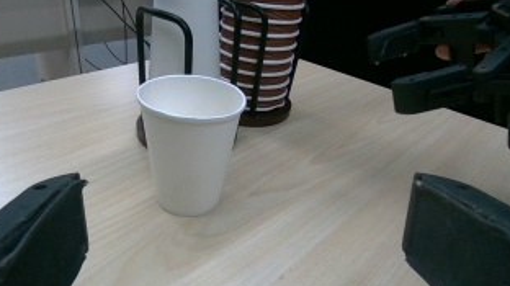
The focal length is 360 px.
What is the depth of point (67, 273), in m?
0.080
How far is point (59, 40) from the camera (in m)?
1.520
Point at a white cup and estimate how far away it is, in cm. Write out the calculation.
Location: (192, 103)
Edge pixels: (191, 75), (191, 214)
Size in pixels = 214 - 75 = 139 px
Real size ~ 10.7 cm
Distance = focal length * real size / size in pixels = 360 * 10.7 / 139 = 27.7 cm
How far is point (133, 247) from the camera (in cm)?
24.6
